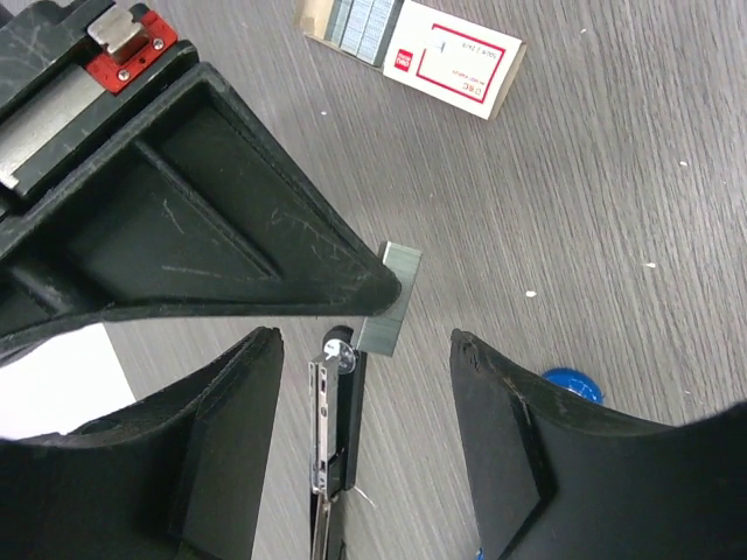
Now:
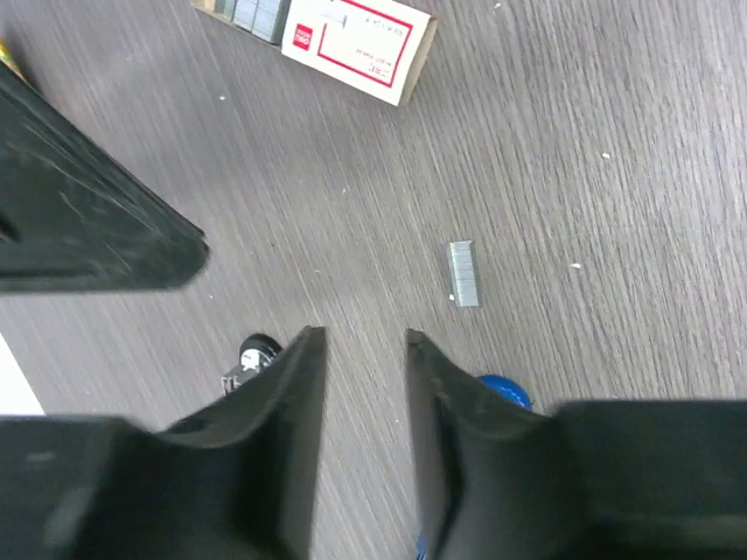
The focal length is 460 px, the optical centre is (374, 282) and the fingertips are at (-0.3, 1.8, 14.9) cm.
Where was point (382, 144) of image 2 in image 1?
[469, 153]
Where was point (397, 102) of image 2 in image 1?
[487, 116]
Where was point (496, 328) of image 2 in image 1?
[570, 323]
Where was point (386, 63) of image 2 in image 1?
[480, 82]
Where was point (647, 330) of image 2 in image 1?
[721, 328]
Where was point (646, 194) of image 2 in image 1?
[722, 198]
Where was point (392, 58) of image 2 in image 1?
[485, 78]
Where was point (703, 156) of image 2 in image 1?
out of view
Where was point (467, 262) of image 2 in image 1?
[544, 261]
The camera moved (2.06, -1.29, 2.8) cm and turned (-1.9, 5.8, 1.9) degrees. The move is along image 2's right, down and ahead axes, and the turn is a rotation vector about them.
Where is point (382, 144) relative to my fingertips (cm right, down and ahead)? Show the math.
Match in image 1: (469, 153)
Lens distortion: small
Without the rotation = (469, 153) rotated by (1.9, -5.8, -1.9) degrees = (417, 136)
Shift in x = 417 − 382 = 35 px
Pixels from centre = 417 − 374 = 43 px
Depth = (focal length × move right − pixels from centre × move ahead) / shift = (460 × 2.06 − 43 × 2.8) / 35 = (947.6 − 120.4) / 35 = 827.2 / 35 = 23.6 cm
Right of the camera = (x − centre x) × depth / focal length = (382 − 374) × 23.6 / 460 = 0.4 cm
Down from the camera = (y − centre y) × depth / focal length = (144 − 282) × 23.6 / 460 = -7.1 cm
Offset = (right, down, depth) − fingertips = (0.4, -7.1, 23.6) − (-0.3, 1.8, 14.9) = (0.7, -8.9, 8.7) cm
Would closing now pinch that exact spot? no
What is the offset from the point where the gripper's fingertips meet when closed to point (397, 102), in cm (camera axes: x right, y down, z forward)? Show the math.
Match in image 1: (487, 116)
Lens distortion: small
Without the rotation = (487, 116) rotated by (1.9, -5.8, -1.9) degrees = (434, 99)
Shift in x = 434 − 397 = 37 px
Pixels from centre = 434 − 374 = 60 px
Depth = (focal length × move right − pixels from centre × move ahead) / shift = (460 × 2.06 − 60 × 2.8) / 37 = (947.6 − 168) / 37 = 779.6 / 37 = 21.1 cm
Right of the camera = (x − centre x) × depth / focal length = (397 − 374) × 21.1 / 460 = 1.1 cm
Down from the camera = (y − centre y) × depth / focal length = (102 − 282) × 21.1 / 460 = -8.3 cm
Offset = (right, down, depth) − fingertips = (1.1, -8.3, 21.1) − (-0.3, 1.8, 14.9) = (1.4, -10.1, 6.2) cm
Would closing now pinch that exact spot? no
